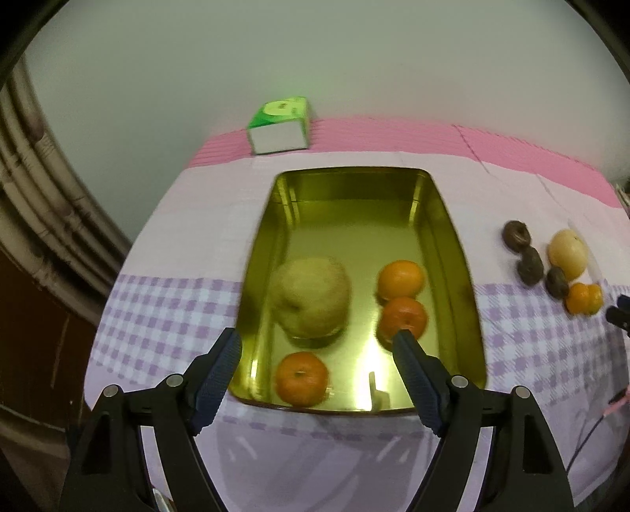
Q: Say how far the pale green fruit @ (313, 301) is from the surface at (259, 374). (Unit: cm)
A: Approximately 8.3 cm.
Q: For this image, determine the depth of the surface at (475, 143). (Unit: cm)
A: 34.5 cm.
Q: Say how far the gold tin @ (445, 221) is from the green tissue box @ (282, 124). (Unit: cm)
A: About 28.2 cm, straight-line.
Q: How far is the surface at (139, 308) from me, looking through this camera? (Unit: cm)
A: 22.9 cm.
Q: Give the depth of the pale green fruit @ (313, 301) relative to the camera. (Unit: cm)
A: Estimated at 15.4 cm.
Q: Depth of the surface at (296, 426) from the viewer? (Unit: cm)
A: Its depth is about 15.5 cm.
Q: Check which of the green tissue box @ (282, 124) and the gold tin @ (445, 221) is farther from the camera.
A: I think the green tissue box.
